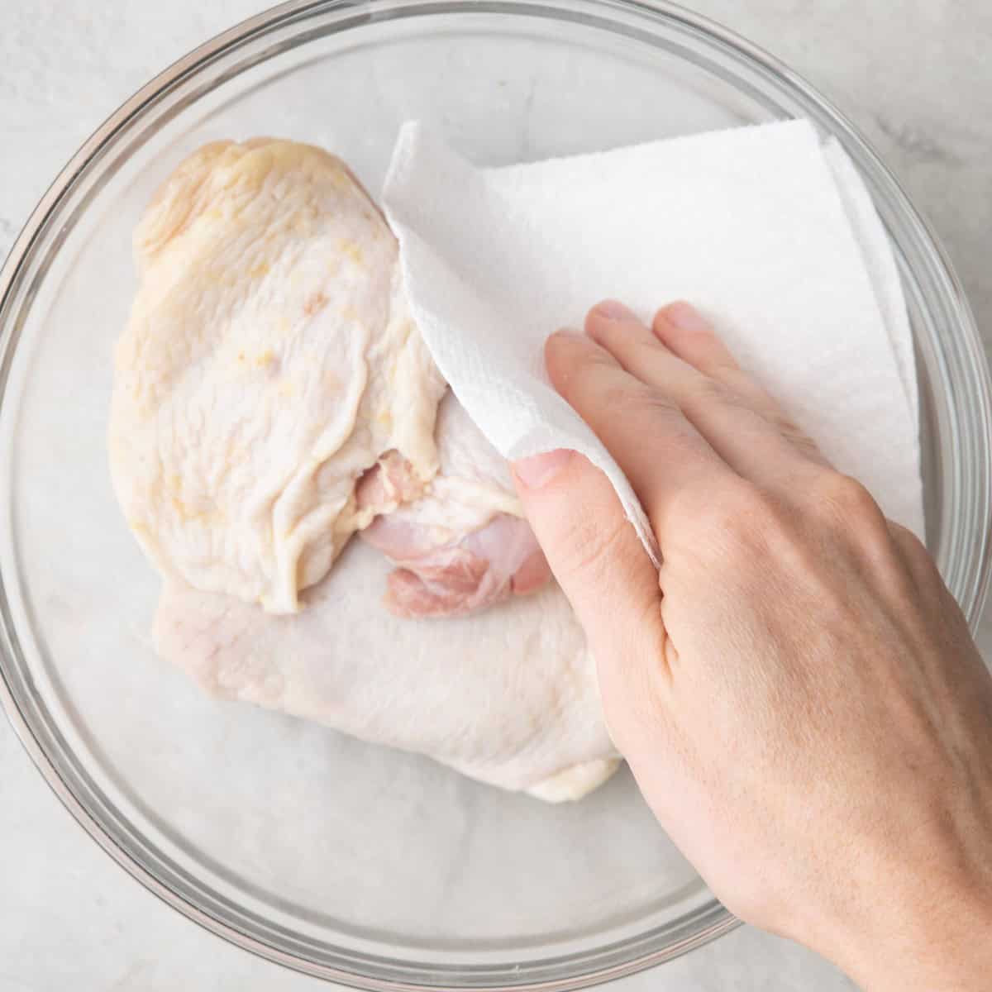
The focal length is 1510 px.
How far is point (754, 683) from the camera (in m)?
0.351
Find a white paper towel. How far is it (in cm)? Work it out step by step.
Position in the image: (649, 256)
Edges: (395, 228), (911, 339)
Size in the image = sqrt((911 - 395)^2 + (339 - 228)^2) = 528 px
Real size ≈ 15.5 cm
Distance = focal length * real size / size in the image = 1510 * 15.5 / 528 = 44.3 cm
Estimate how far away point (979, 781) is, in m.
0.367
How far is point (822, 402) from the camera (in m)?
0.439
